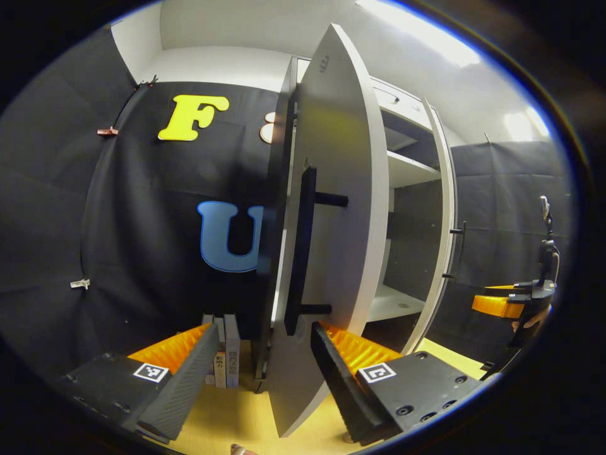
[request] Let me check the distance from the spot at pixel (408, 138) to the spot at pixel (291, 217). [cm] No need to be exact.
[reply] About 60 centimetres
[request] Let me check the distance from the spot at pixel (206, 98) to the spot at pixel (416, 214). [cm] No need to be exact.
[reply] About 108 centimetres
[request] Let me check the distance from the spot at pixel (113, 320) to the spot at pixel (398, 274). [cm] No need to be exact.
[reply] About 119 centimetres
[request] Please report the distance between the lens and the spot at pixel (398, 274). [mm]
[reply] About 714 millimetres
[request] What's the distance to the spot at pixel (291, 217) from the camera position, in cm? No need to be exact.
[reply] About 35 centimetres
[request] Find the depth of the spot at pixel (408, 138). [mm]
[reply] About 605 millimetres
